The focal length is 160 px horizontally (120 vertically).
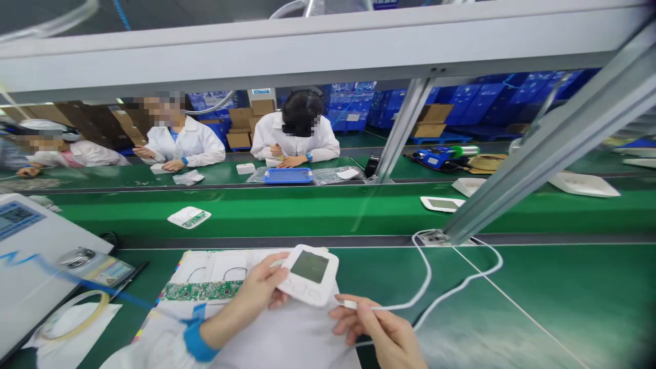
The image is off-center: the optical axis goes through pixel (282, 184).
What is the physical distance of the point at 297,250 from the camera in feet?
1.142

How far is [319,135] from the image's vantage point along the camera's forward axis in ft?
3.107

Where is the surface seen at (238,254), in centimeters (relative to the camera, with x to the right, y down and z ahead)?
(-10.6, 22.3, 39.4)

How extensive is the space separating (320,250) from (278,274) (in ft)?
0.386

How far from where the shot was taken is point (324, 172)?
790 millimetres

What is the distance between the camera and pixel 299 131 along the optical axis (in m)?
0.706

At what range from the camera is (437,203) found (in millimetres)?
545

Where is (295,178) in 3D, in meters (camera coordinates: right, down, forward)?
(0.061, -0.040, 0.740)

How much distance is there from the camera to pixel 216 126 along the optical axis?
3255 millimetres

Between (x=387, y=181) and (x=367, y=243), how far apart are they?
390 millimetres

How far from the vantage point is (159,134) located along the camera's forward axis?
1.017 meters

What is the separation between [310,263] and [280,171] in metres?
0.589

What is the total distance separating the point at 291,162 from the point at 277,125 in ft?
0.983

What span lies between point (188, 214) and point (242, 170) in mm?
387

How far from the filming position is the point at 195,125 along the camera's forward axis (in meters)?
1.004

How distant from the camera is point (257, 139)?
3.119 ft

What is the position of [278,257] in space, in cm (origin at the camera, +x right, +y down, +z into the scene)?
(-0.7, 18.6, 31.8)
